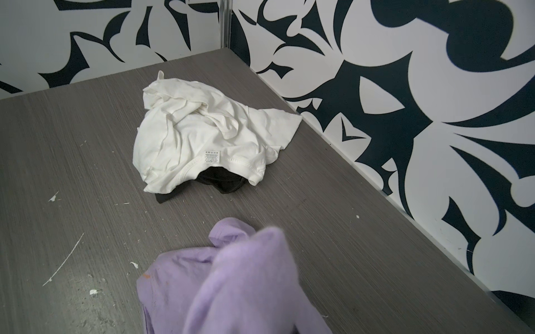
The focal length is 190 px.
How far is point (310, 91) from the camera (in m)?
0.57
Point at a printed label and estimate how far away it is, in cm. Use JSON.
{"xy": [210, 154], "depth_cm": 35.0}
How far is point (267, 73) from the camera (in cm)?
67.5
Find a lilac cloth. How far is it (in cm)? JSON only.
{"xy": [253, 292], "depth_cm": 7.4}
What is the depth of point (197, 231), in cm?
36.3
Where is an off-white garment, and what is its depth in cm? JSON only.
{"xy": [197, 131], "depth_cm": 38.1}
